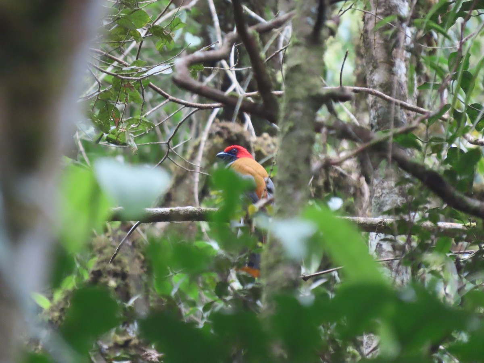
**Question:** What gripper opening do I need for the green leaf located at (79, 208)?
**Answer:** 4.2cm

**Question:** How far is the green leaf located at (79, 208) to the bird located at (258, 192)?
**Answer:** 88.5cm

**Question:** Which is farther from the spot the photo was taken from, the bird located at (258, 192) or the green leaf located at (79, 208)?
**Answer:** the bird

